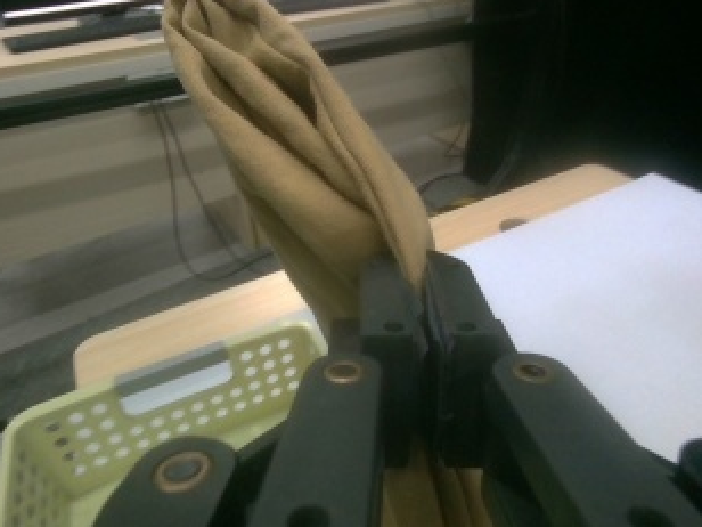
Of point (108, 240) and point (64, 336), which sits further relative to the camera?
point (108, 240)

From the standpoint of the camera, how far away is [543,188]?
2.431 feet

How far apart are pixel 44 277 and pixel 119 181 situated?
0.549 metres

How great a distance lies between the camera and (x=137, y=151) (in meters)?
1.356

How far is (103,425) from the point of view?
0.350 metres

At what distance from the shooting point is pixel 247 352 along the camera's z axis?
37.3 cm

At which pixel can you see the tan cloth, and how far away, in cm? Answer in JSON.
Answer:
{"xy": [301, 149], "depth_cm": 11.9}

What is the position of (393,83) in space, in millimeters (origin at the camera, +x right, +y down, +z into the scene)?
(150, -636, 1740)

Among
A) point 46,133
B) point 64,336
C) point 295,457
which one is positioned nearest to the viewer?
point 295,457

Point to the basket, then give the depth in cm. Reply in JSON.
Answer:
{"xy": [165, 418], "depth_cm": 37.0}

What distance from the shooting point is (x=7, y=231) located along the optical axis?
1290 mm

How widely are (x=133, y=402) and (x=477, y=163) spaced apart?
1.712 meters

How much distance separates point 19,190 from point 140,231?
59.1cm

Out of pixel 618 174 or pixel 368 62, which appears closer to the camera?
pixel 618 174

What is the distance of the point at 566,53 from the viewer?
54.37 inches

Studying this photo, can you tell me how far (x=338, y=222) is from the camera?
115 mm

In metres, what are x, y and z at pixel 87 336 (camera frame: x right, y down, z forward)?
(-0.750, 0.208, 1.425)

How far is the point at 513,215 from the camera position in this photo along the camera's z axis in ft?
2.251

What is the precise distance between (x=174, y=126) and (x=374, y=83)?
2.293 ft
